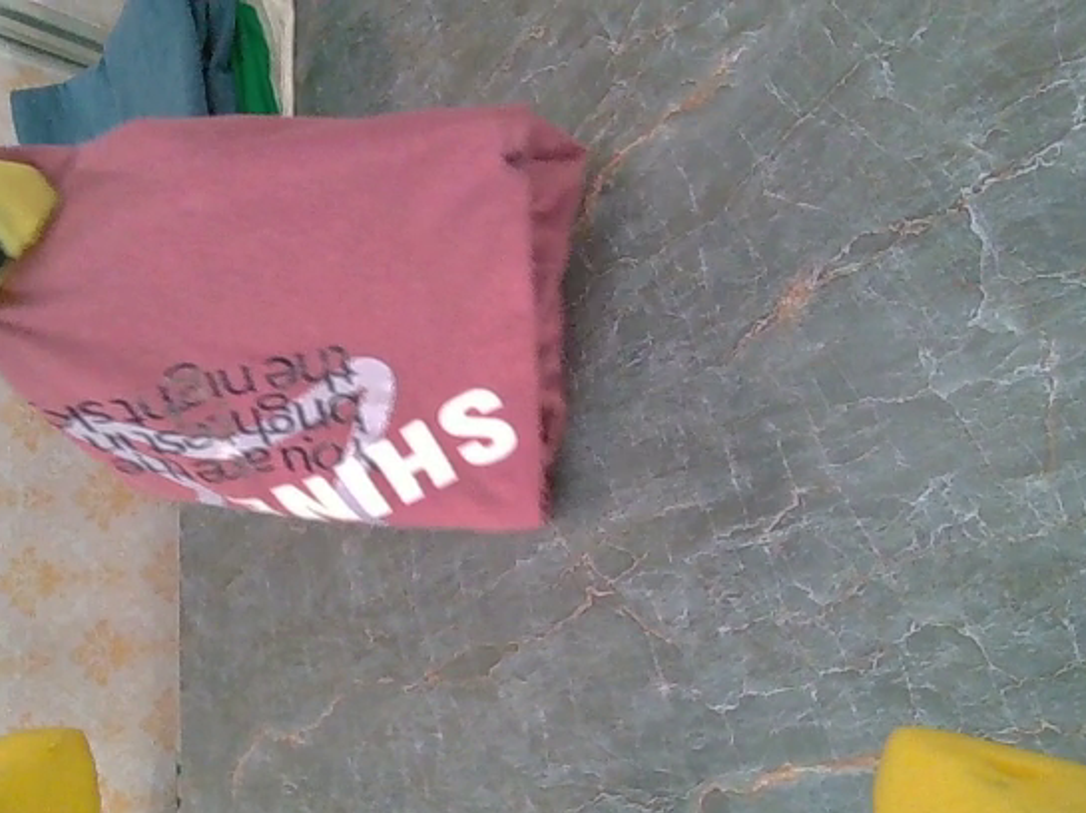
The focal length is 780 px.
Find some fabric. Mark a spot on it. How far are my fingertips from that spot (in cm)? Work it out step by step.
Where the fingertips would meet: pixel (485, 764), depth ≈ 9.3 cm
Fabric: pixel (277, 317), depth ≈ 29.1 cm
Forward = object depth − fingertip depth = 29.1 − 9.3 = 19.8 cm
Right of the fingertips ≈ -7.7 cm
Down from the fingertips ≈ -9.3 cm
Distance = √(forward² + right² + down²) = √(19.8² + (-7.7)² + (-9.3)²) = 23.2 cm
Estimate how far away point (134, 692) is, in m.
0.721
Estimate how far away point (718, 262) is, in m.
0.313
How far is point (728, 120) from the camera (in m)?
0.311
